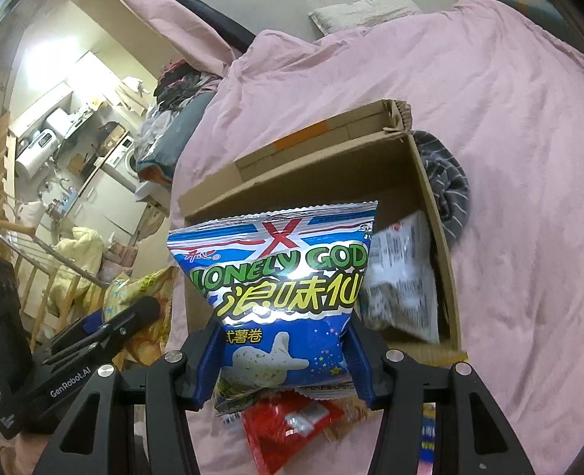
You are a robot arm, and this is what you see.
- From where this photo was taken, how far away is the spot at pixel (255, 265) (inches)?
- Its depth is about 4.1in.
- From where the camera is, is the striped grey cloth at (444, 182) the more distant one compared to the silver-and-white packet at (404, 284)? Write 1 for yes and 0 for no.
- 1
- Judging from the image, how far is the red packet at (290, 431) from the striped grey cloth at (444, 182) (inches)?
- About 12.4in, straight-line.
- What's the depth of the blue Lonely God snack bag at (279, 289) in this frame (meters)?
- The depth is 0.098m.
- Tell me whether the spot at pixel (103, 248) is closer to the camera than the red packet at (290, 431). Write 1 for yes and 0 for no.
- 0
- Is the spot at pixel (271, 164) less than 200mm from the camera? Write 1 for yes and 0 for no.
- 0
